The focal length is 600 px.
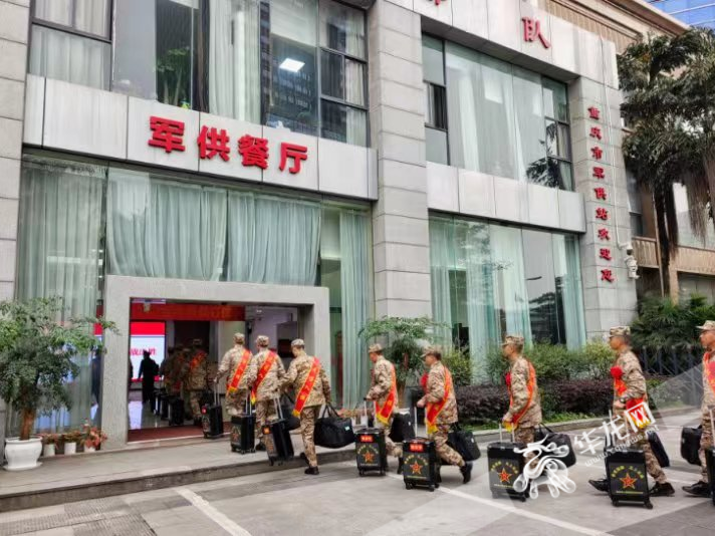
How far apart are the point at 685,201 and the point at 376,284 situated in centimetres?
1651

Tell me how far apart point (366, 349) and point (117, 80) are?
7.23 metres

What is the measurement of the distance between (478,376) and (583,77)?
10018mm

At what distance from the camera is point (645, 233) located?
21383 mm

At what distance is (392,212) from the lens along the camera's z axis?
13.2 metres

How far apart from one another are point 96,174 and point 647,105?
17.0 metres

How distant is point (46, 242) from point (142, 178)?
6.57ft

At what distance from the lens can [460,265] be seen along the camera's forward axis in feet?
48.5

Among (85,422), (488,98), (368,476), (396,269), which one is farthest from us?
(488,98)

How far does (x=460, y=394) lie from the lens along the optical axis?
39.3 feet

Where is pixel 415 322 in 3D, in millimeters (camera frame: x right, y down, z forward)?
(1211, 1148, 12508)

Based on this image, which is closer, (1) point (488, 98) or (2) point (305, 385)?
(2) point (305, 385)

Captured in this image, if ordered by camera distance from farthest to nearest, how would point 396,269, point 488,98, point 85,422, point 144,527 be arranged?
point 488,98
point 396,269
point 85,422
point 144,527

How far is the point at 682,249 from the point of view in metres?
22.5

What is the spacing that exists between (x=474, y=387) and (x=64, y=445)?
7864 mm

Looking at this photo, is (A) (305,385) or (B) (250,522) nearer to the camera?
(B) (250,522)

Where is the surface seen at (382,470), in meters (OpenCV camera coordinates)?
(0.33, 2.75, 8.11)

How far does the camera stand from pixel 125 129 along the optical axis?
10496mm

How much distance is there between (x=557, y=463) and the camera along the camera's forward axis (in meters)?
7.16

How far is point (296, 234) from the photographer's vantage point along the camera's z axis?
12578 millimetres

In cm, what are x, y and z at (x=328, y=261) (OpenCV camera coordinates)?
(-62, -14, 1297)

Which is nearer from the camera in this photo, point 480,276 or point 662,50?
point 480,276

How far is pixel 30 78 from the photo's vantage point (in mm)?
9761
